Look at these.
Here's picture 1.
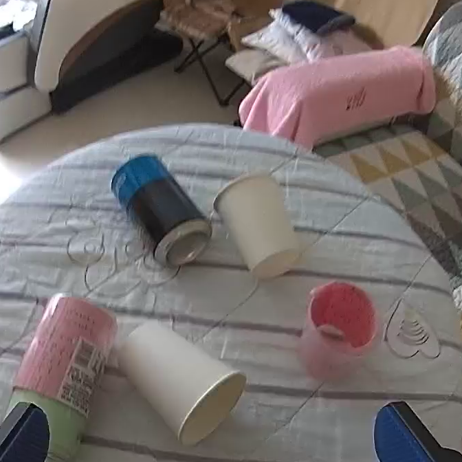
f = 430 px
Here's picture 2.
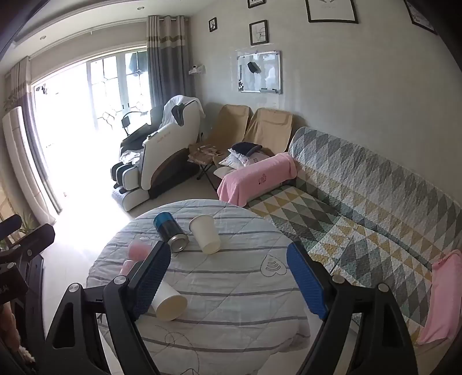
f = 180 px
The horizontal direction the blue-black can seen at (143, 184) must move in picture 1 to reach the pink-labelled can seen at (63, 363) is left.
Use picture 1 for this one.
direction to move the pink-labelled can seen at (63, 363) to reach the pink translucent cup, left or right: right
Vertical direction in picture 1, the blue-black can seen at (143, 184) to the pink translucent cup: down.
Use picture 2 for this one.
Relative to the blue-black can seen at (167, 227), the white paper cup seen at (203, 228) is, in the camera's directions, 3.8 inches to the right, 0.0 inches down and 0.1 inches back.
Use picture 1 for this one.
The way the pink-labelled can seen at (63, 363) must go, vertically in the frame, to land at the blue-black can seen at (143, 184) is up.
